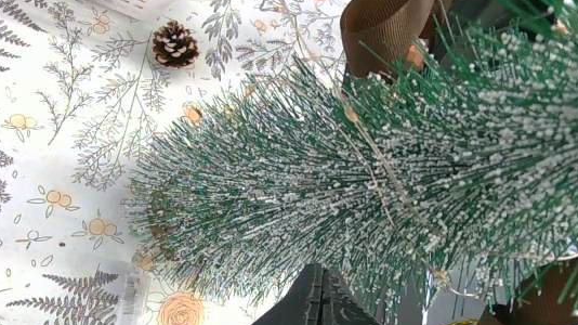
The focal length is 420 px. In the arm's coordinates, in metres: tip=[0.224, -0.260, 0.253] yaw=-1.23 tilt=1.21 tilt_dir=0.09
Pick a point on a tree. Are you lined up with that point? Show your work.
Tree: at (511, 168)
Where the gripper would land if lowered straight down: (161, 309)
Offset right in the image ≈ 0.019 m
Offset up in the image ≈ 0.024 m
Image right, in the arm's axes = (cos(yaw), sin(yaw)) = (cos(-1.23), sin(-1.23)) = (0.334, -0.942)
Image up, in the arm's axes = (-sin(yaw), cos(yaw)) = (0.942, 0.334)
Move = offset right * image right + offset up * image up = 0.019 * (0.334, -0.942) + 0.024 * (0.942, 0.334) = (0.029, -0.010) m
Target = tip + move = (0.224, -0.260) + (0.029, -0.010) = (0.253, -0.270) m
Length of the move = sqrt(0.029^2 + (-0.010)^2) = 0.031 m
Lined up (within 0.02 m)? 0.031 >= 0.02, so no
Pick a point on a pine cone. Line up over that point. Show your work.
Pine cone: at (176, 50)
Where the gripper would land if lowered straight down: (161, 309)
Offset right in the image ≈ -0.019 m (as if seen from straight overhead; perspective puts the point's pixel right of the landing spot)
Offset up in the image ≈ 0.215 m
Image right, in the arm's axes = (cos(yaw), sin(yaw)) = (cos(-1.23), sin(-1.23)) = (0.334, -0.942)
Image up, in the arm's axes = (-sin(yaw), cos(yaw)) = (0.942, 0.334)
Move = offset right * image right + offset up * image up = -0.019 * (0.334, -0.942) + 0.215 * (0.942, 0.334) = (0.196, 0.090) m
Target = tip + move = (0.224, -0.260) + (0.196, 0.090) = (0.420, -0.170) m
Length of the move = sqrt(0.196^2 + 0.090^2) = 0.216 m
Lined up before the move (within 0.02 m)? 0.216 >= 0.02, so no
